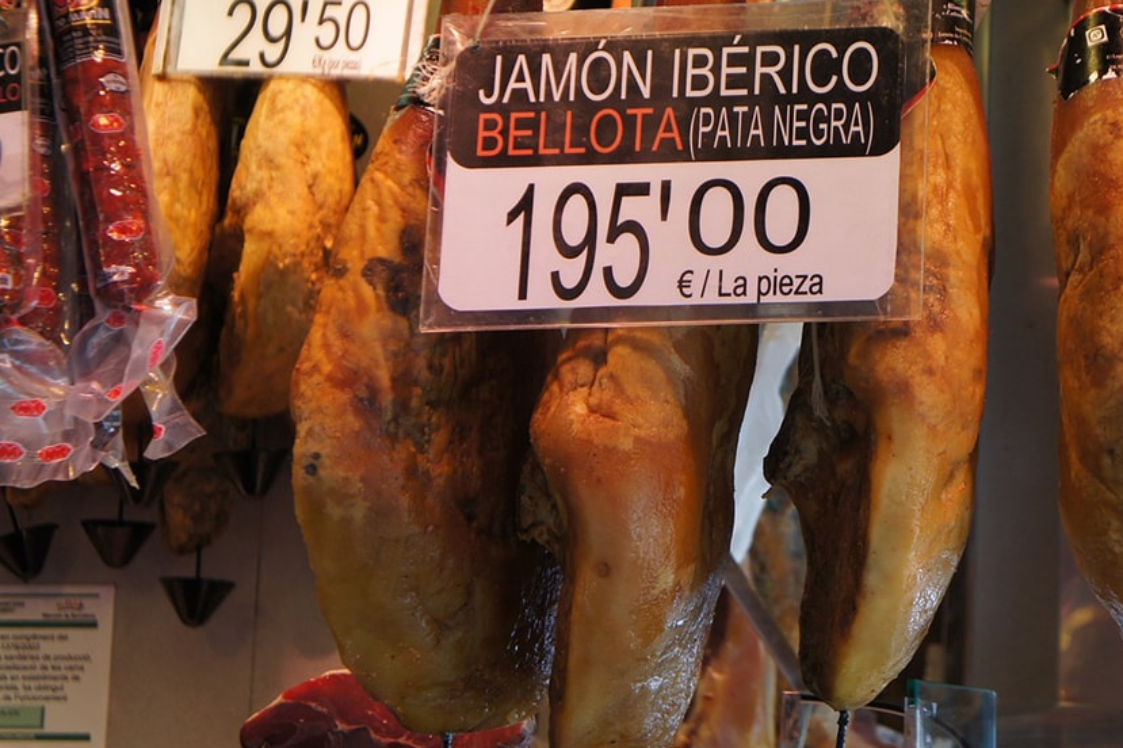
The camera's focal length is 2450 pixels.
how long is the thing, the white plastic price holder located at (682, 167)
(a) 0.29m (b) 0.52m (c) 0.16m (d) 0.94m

(a)

